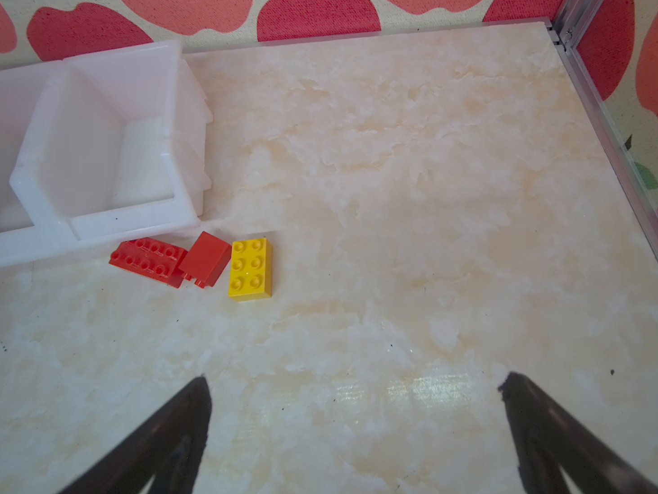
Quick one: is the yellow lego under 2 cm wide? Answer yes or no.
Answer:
No
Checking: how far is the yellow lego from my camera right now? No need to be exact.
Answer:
About 28 cm
